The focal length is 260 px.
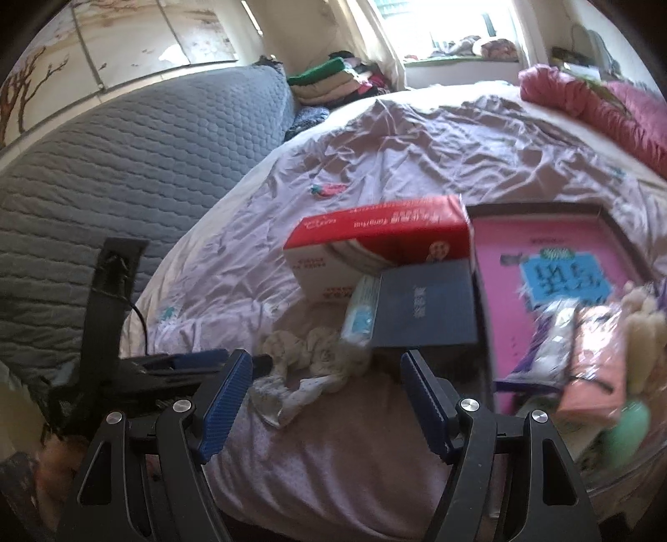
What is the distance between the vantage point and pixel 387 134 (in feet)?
1.884

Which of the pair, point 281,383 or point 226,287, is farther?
point 226,287

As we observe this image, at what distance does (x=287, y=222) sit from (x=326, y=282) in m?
0.236

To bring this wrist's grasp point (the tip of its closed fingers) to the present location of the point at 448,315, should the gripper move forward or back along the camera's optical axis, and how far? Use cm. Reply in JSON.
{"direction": "forward", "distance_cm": 3.0}

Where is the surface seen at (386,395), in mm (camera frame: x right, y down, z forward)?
(46, 89, 189)

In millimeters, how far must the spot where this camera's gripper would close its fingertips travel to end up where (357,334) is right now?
60

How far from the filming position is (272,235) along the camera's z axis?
1.433 feet

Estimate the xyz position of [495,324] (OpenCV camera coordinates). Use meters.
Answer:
(0.144, 0.034, 0.187)

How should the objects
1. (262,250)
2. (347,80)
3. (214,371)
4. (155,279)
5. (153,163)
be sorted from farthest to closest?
1. (347,80)
2. (153,163)
3. (155,279)
4. (262,250)
5. (214,371)

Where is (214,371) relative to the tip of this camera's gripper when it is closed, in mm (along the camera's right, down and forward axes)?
(-76, 20, 22)

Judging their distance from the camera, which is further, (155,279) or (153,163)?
(153,163)

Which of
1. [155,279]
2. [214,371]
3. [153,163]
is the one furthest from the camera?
[153,163]

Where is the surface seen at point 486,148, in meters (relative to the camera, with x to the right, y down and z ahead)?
(0.334, -0.289, 0.413)

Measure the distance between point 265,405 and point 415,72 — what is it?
3.100 meters

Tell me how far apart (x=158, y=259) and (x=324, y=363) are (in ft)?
1.835

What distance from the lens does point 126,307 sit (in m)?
0.109

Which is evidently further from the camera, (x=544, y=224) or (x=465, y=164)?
(x=465, y=164)

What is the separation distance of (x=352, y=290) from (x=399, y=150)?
16.33 inches

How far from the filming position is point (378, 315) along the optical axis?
0.611 ft

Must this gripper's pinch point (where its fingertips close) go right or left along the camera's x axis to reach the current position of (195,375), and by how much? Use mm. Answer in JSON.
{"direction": "left", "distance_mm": 82}

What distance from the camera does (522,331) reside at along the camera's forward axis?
0.171m

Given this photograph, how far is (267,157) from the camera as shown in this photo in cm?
96.7

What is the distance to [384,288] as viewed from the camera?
20.0 centimetres

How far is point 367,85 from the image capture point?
1427 mm

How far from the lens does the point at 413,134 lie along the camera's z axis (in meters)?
0.520

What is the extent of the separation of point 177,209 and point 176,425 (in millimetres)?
736

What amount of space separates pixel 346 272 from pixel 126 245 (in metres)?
0.183
